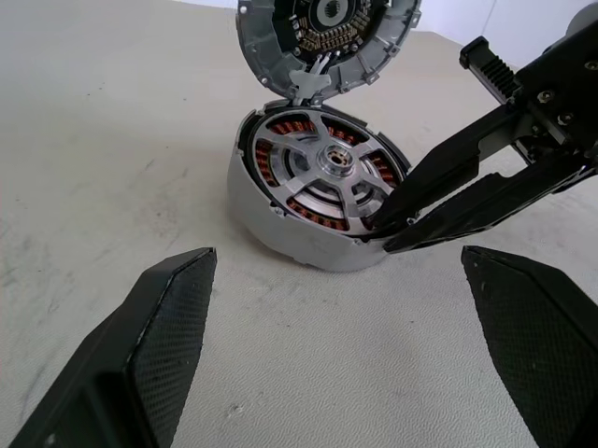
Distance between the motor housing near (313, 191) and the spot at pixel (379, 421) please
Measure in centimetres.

roughly 9.6 cm

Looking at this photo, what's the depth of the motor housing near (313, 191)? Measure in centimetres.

roughly 16.8 cm

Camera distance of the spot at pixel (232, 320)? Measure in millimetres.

roughly 141 mm

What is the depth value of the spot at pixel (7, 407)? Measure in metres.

roughly 0.104 m

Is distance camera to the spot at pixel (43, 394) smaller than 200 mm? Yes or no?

yes

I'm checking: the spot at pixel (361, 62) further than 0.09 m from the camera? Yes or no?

yes

